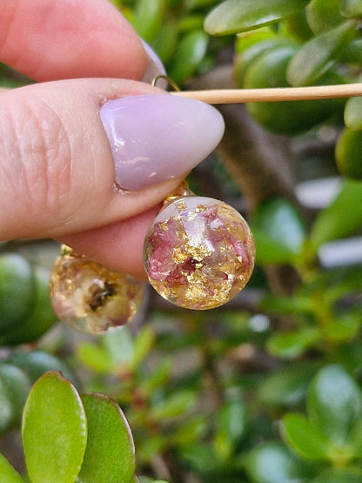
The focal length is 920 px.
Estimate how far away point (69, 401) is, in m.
0.163
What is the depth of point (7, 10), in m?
0.229
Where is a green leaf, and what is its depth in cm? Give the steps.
Position in the image: (54, 431)
Edges: (53, 372), (54, 482)
Size in the image = √((54 − 53)² + (482 − 372)²) = 110 px
Real size ≈ 2.0 cm
Depth = focal length × real size ÷ size in the image = 920 × 2.0 ÷ 110 = 16.7 cm
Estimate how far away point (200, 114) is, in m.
0.187
